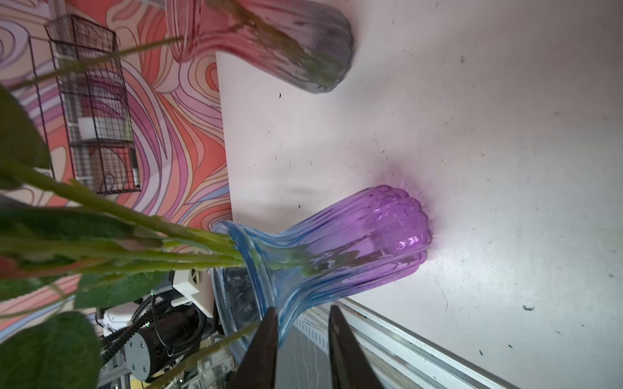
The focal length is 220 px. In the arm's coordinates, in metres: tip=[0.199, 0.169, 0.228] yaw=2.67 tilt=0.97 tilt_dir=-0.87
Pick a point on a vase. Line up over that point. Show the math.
Vase: at (290, 37)
Where the gripper would land: (464, 227)
Gap right in the image ≈ -0.151 m
Gap up in the image ≈ 0.196 m
Image right, in the arm's axes = (cos(yaw), sin(yaw)) = (cos(2.67), sin(2.67)) = (-0.891, 0.454)
Image up, in the arm's axes = (-sin(yaw), cos(yaw)) = (-0.454, -0.891)
Move = gap right · image right + gap up · image up = -0.151 · (-0.891, 0.454) + 0.196 · (-0.454, -0.891) = (0.046, -0.243) m
Target = tip + move = (0.199, 0.169) + (0.046, -0.243) = (0.245, -0.074) m
Distance to move = √(0.046² + (-0.243)²) = 0.247 m
Lined up before the move (within 0.02 m)? 0.247 ≥ 0.02, so no
